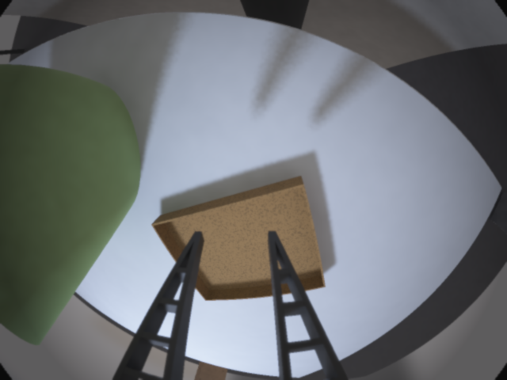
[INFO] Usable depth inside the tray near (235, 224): 1.7 centimeters
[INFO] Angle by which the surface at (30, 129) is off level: 84 deg
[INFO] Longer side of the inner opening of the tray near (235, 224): 14.3 centimeters
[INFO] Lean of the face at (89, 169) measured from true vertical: 10 deg
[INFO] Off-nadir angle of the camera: 25 deg
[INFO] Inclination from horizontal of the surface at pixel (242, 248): 0 deg
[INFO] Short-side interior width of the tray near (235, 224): 11.7 centimeters
